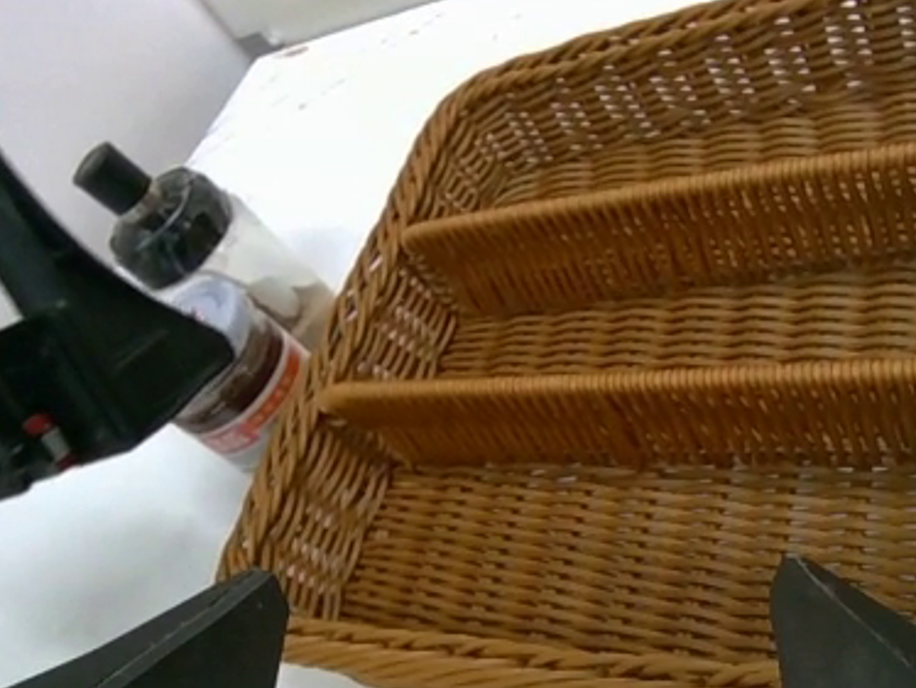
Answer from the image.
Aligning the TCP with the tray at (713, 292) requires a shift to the right.
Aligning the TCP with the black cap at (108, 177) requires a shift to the left.
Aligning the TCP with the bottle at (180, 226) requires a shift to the left.
